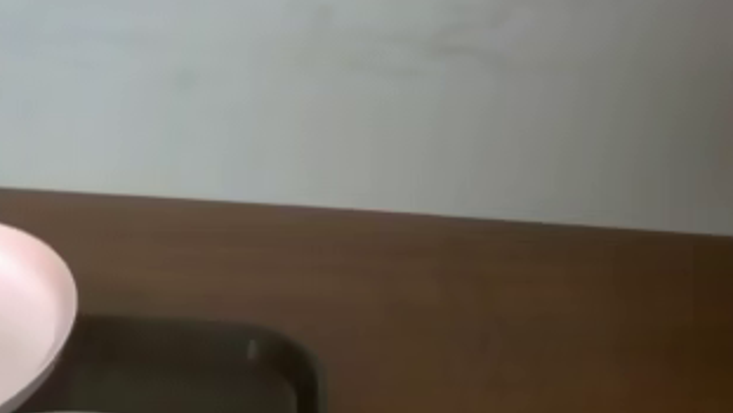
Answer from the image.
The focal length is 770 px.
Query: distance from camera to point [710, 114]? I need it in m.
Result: 0.643 meters
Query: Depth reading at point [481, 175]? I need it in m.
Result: 0.643 meters
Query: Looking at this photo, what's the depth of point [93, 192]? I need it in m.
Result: 0.613 meters
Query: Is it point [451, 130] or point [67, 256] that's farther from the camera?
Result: Point [451, 130]
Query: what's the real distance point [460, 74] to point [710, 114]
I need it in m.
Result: 0.201 meters
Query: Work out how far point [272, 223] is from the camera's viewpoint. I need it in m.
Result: 0.596 meters
